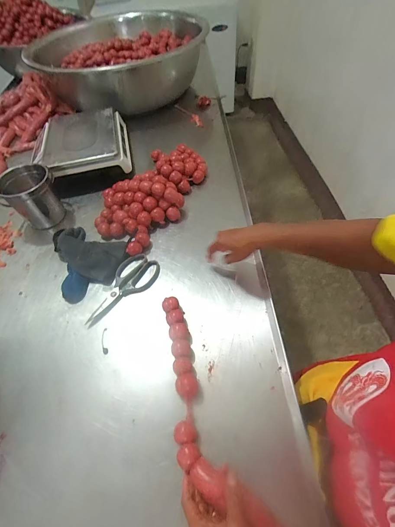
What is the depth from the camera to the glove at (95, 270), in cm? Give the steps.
Opposite edges: (77, 227), (77, 303)
Real size across the line of sight ≈ 19.0 cm
Size in pixels = 303 - 227 = 76 px
Focal length ≈ 270 px
Depth = focal length × real size / size in pixels = 270 × 19.0 / 76 = 67.5 cm
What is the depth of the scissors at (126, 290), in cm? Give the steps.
Opposite edges: (85, 324), (160, 272)
Real size across the line of sight ≈ 20.8 cm
Size in pixels = √((160 - 85)² + (324 - 272)²) = 91 px
Depth = focal length × real size / size in pixels = 270 × 20.8 / 91 = 61.7 cm
